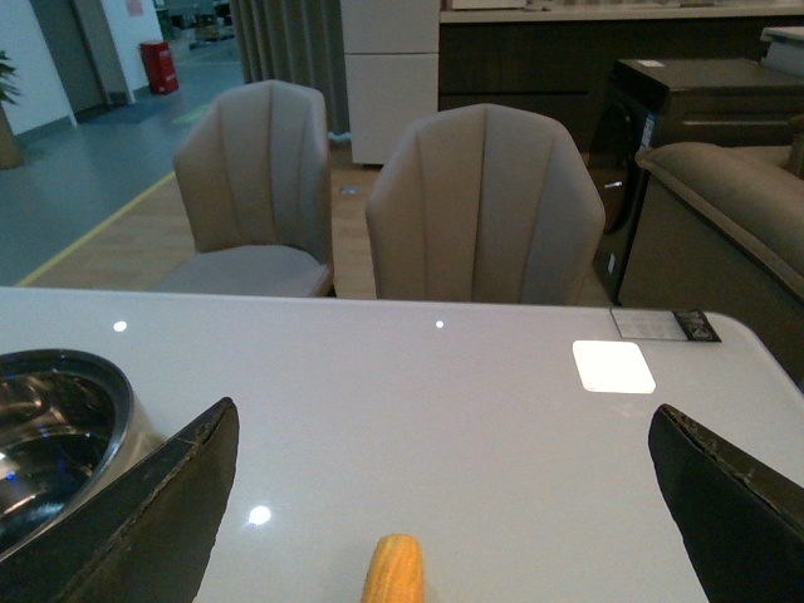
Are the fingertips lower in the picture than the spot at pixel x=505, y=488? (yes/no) no
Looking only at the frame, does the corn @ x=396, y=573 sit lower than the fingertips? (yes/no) yes
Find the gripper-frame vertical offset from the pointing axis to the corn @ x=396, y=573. down 28.1 centimeters
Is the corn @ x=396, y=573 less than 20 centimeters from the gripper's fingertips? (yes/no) no
